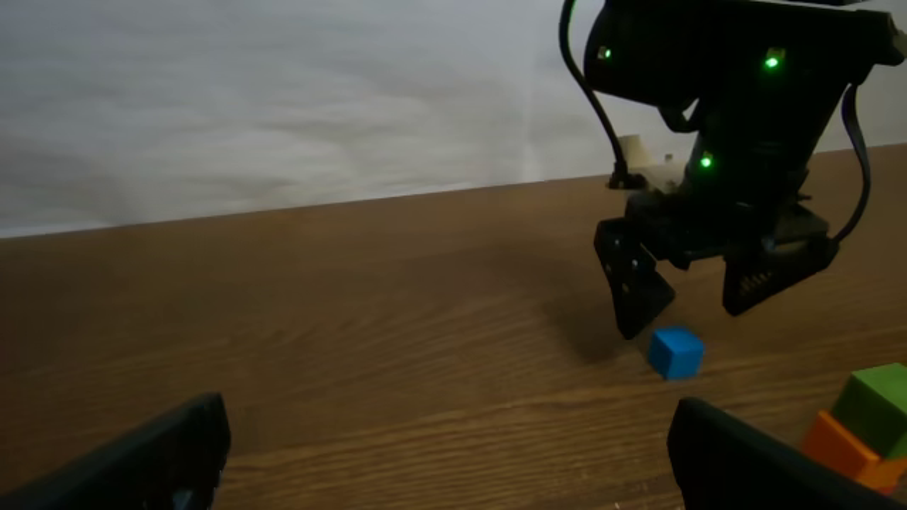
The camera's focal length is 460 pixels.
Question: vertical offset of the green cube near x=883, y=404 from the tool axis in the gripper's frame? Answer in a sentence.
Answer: It's 7.6 centimetres down in the gripper's frame.

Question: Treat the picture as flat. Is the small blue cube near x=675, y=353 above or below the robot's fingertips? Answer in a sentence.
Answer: In the picture, the small blue cube near x=675, y=353 is above the robot's fingertips.

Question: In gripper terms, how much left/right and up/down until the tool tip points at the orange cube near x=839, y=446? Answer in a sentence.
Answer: Go 18.9 centimetres right and 10.9 centimetres down.

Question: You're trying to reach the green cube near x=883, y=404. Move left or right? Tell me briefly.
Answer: Should be right.

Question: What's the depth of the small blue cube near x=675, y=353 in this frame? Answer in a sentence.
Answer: It's about 32.5 centimetres away.

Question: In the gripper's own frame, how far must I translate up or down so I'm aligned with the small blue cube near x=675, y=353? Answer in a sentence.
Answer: Move 13.3 centimetres down.

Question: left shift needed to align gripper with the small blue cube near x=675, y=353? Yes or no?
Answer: No.

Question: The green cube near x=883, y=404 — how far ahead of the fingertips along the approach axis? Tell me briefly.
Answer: 9.5 centimetres.

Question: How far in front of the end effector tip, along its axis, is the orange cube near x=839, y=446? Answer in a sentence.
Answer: I'd say 10.0 centimetres.

